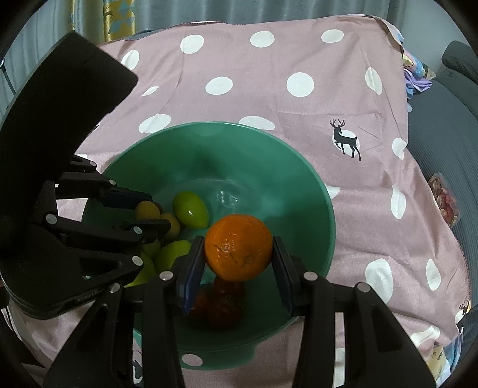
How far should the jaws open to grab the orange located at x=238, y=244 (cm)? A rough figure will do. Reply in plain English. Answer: The orange located at x=238, y=244 measures 4 centimeters across.
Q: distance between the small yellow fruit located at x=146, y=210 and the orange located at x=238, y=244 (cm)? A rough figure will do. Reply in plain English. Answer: A straight line from the small yellow fruit located at x=146, y=210 to the orange located at x=238, y=244 would be 9 centimeters long.
